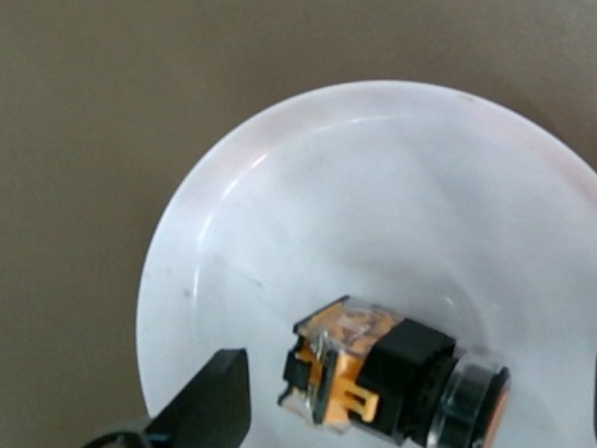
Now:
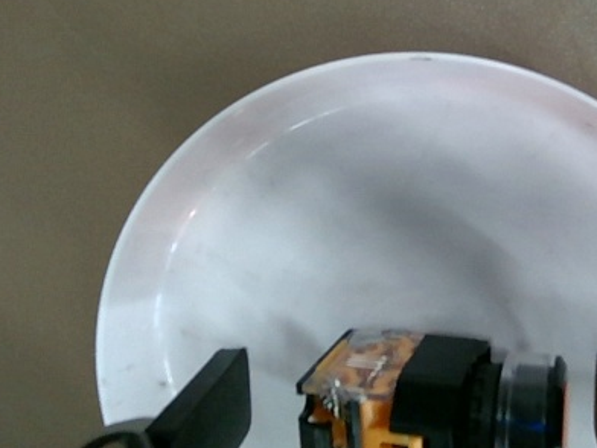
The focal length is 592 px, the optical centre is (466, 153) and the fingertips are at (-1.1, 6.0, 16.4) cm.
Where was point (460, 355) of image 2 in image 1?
[428, 342]
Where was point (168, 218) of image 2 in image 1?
[235, 161]
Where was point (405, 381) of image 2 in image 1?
[379, 349]
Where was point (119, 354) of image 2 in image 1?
[164, 258]
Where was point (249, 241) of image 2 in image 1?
[289, 200]
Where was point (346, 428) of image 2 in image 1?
[322, 371]
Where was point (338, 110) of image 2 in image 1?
[389, 118]
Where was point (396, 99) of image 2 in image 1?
[438, 122]
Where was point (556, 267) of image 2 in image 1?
[526, 293]
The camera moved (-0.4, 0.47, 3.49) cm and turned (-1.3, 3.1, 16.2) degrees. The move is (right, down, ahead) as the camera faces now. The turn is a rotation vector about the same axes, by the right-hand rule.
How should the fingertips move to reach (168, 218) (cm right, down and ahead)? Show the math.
Same point in image 1: (235, 161)
Lens distortion: small
With the camera's turn undone = (235, 161) rotated by (1.3, -3.1, -16.2) degrees = (208, 218)
Parallax in x = 208 - 168 = 40 px
Pixels from centre = 208 - 466 = -258 px
Depth = (focal length · move right - pixels from centre · move ahead) / parallax = (592 · (-0.4) - (-258) · 3.49) / 40 = (-236.8 - (-900.42)) / 40 = 663.62 / 40 = 16.6 cm
Right of the camera = (x - centre x) · depth / focal length = (168 - 466) · 16.6 / 592 = -8.4 cm
Down from the camera = (y - centre y) · depth / focal length = (218 - 153) · 16.6 / 592 = 1.8 cm
From the fingertips = (right, down, depth) - fingertips = (-8.4, 1.8, 16.6) - (-1.1, 6.0, 16.4) = (-7.3, -4.2, 0.2) cm
Between the fingers? no
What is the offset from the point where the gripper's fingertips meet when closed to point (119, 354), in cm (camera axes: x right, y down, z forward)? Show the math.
Same point in image 1: (164, 258)
Lens distortion: small
With the camera's turn undone = (164, 258) rotated by (1.3, -3.1, -16.2) degrees = (166, 333)
Parallax in x = 166 - 119 = 47 px
Pixels from centre = 166 - 466 = -300 px
Depth = (focal length · move right - pixels from centre · move ahead) / parallax = (592 · (-0.4) - (-300) · 3.49) / 47 = (-236.8 - (-1047)) / 47 = 810.2 / 47 = 17.2 cm
Right of the camera ≈ -10.2 cm
Down from the camera ≈ 5.9 cm
From the fingertips = (right, down, depth) - fingertips = (-10.2, 5.9, 17.2) - (-1.1, 6.0, 16.4) = (-9.1, -0.1, 0.8) cm
Between the fingers? no
